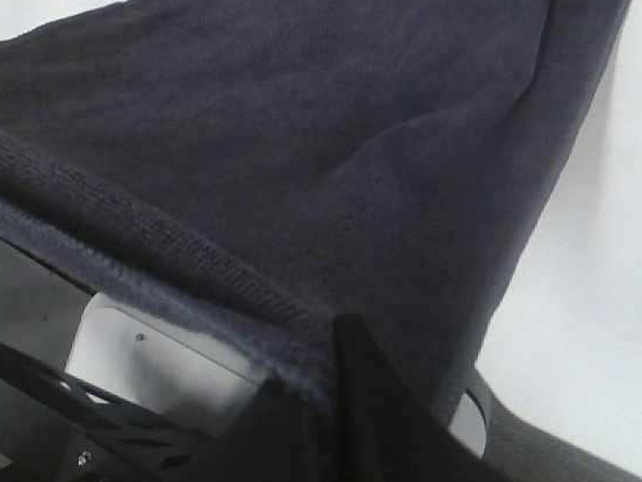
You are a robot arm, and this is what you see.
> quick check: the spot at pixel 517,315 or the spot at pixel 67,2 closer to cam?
the spot at pixel 517,315
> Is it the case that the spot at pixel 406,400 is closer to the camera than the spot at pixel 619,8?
yes
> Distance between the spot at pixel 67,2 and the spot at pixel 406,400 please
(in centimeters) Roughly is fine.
48 cm
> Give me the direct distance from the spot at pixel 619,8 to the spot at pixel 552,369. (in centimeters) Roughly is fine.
22 cm
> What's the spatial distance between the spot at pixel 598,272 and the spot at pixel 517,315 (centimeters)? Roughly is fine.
5 cm
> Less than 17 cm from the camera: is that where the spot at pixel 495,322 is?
no
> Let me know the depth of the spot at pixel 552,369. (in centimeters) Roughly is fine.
36 cm
